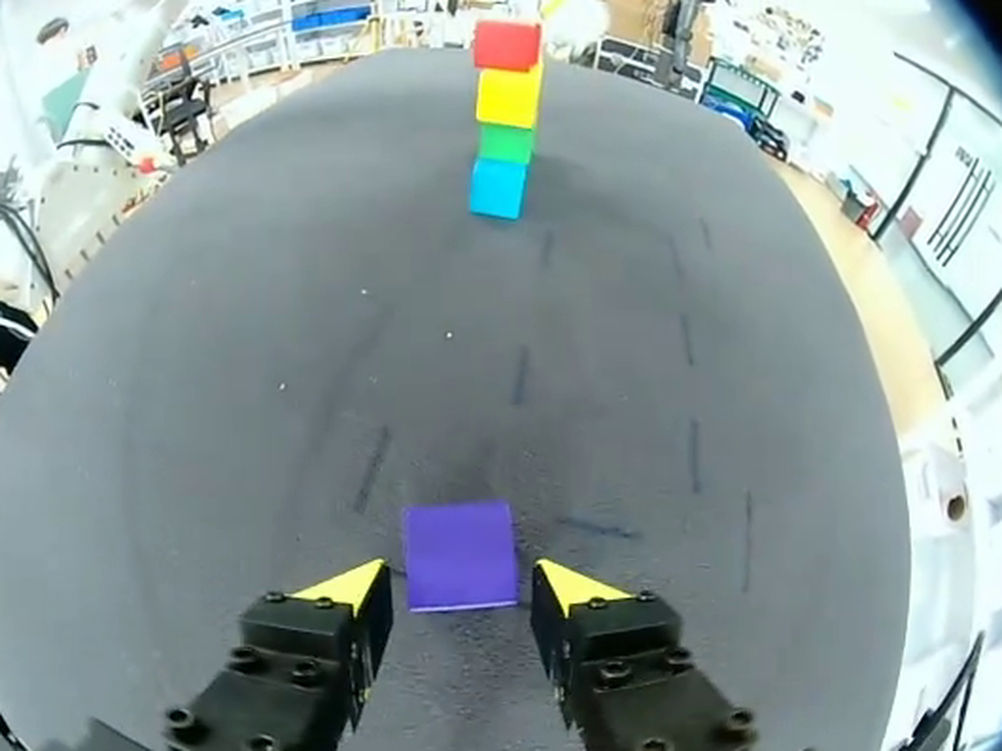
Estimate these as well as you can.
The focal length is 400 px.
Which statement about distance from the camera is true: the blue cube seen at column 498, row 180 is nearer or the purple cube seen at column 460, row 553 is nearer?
the purple cube is nearer
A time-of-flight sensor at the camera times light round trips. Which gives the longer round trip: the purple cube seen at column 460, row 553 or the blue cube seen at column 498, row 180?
the blue cube
